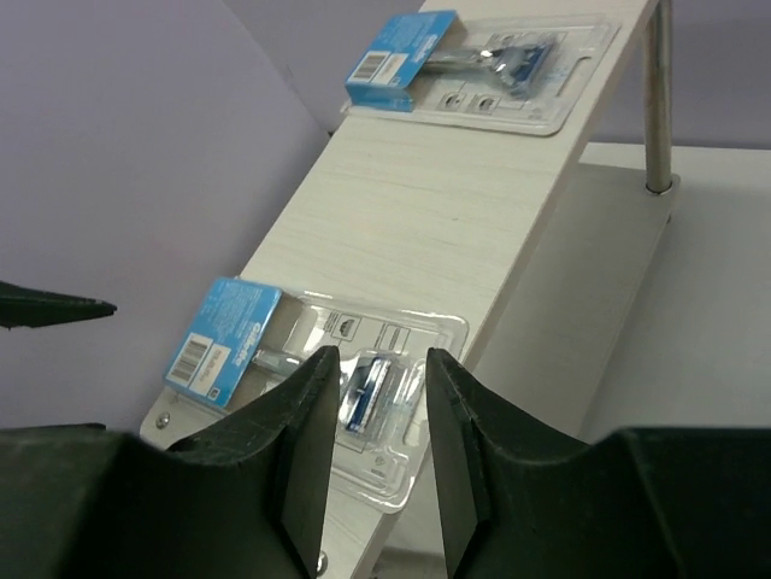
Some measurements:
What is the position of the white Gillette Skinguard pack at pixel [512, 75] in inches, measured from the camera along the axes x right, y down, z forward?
(3.4, -5.5, 12.3)
